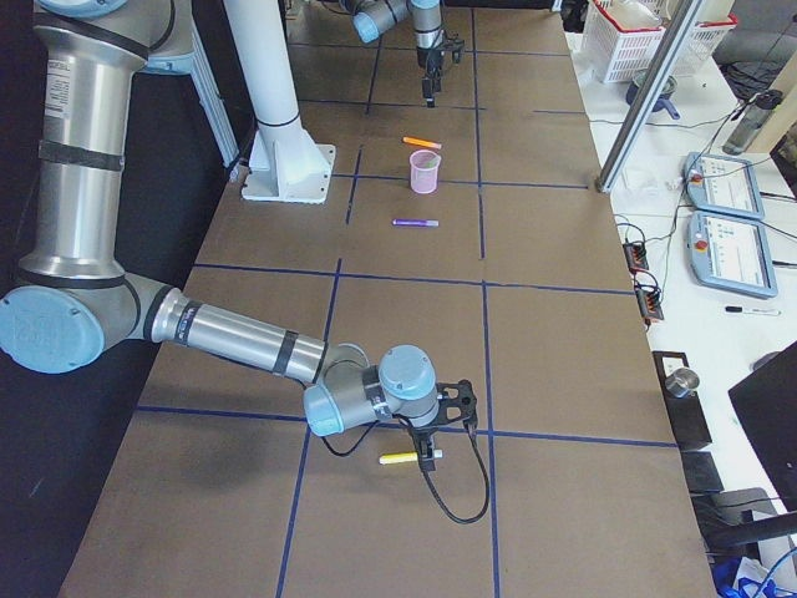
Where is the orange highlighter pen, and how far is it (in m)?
(432, 145), 1.571 m
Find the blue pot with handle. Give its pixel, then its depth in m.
(665, 101), 1.770 m
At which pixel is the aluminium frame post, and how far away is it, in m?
(679, 20), 1.028 m
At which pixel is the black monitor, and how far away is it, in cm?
(765, 401), 91.0 cm
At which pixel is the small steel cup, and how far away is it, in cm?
(681, 381), 108.0 cm
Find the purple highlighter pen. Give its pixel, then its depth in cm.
(397, 221), 136.5 cm
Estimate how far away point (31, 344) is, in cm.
56.1
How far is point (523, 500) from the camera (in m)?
0.931
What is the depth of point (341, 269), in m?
1.265
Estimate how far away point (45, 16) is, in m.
0.505
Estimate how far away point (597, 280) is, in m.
1.244
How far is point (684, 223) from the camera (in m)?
1.507
